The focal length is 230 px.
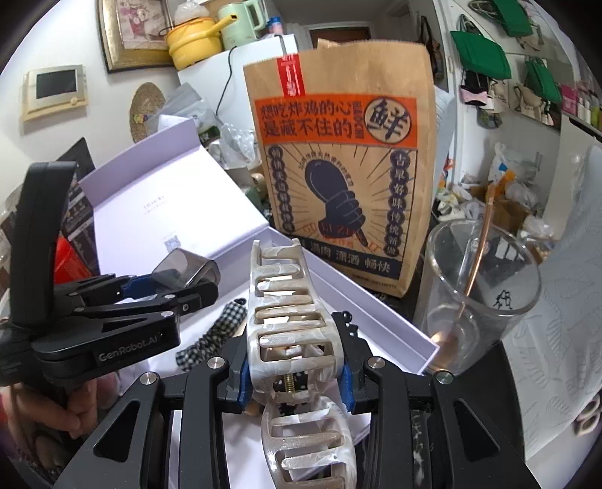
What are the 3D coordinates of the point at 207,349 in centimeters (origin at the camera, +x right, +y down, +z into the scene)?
(-8.2, 8.5, 19.0)

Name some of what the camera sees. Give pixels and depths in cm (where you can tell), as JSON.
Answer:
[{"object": "copper-coloured spoon", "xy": [470, 278], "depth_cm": 13.9}, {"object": "clear glass", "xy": [478, 297]}, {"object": "printed brown paper bag", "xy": [339, 166], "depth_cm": 17.6}]

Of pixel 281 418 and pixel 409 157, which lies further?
pixel 409 157

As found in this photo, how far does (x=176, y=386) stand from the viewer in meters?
0.067

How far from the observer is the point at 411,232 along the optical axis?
6.84 inches

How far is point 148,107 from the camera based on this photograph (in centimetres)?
45.9

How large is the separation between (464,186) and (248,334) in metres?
2.035

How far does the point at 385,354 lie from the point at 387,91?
0.667ft

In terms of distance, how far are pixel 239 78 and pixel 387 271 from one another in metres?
0.903

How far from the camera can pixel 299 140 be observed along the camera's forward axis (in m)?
0.180

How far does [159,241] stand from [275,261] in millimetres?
193

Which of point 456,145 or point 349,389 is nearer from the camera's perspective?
point 349,389

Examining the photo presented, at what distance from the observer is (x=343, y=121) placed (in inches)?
5.80

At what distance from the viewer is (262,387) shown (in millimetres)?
74

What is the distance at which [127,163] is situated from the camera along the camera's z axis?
275 mm

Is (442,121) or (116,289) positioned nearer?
(116,289)

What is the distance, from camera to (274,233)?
0.863ft

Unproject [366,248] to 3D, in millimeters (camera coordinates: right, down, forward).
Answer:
(65, -8, 208)
